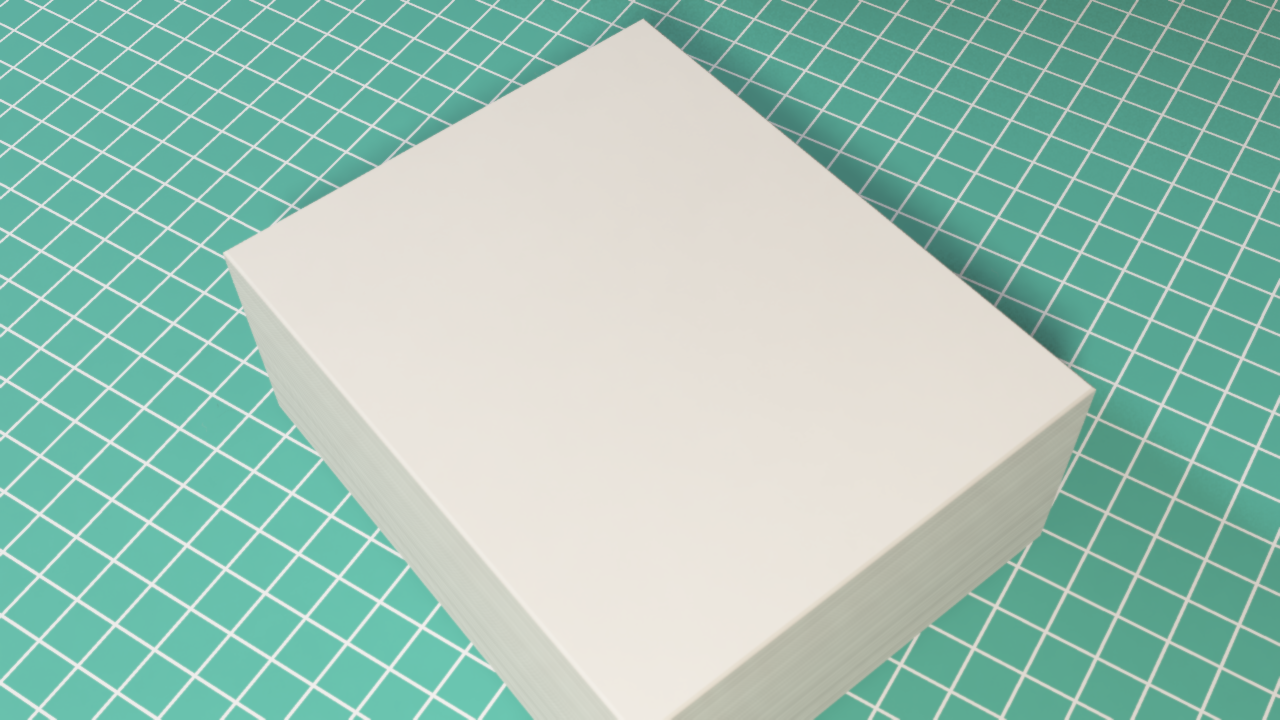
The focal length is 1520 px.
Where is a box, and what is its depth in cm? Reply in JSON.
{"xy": [657, 395], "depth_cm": 34.4}
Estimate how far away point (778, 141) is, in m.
0.390
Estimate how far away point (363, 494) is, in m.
0.393
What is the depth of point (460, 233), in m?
0.374
